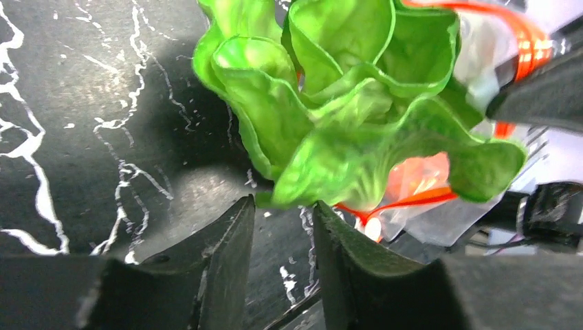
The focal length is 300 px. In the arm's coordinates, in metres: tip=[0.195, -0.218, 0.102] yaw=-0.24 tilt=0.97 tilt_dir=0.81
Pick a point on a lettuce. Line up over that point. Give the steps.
Lettuce: pixel (379, 111)
Where the gripper would land: (212, 184)
Offset right in the picture ≈ 0.016 m
Offset up in the picture ≈ 0.044 m
Picture right, in the arm's axes = (cos(yaw), sin(yaw)) = (cos(-0.24), sin(-0.24)) = (0.971, -0.238)
Picture up, in the arm's axes = (-sin(yaw), cos(yaw)) = (0.238, 0.971)
Move = offset right × picture right + offset up × picture up = 0.016 × (0.971, -0.238) + 0.044 × (0.238, 0.971) = (0.026, 0.039) m
New position = tip + move = (0.195, -0.218) + (0.026, 0.039) = (0.221, -0.179) m
Distance to move = √(0.026² + 0.039²) = 0.047 m
Lined up to begin with (within 0.02 m)? 0.047 ≥ 0.02, so no
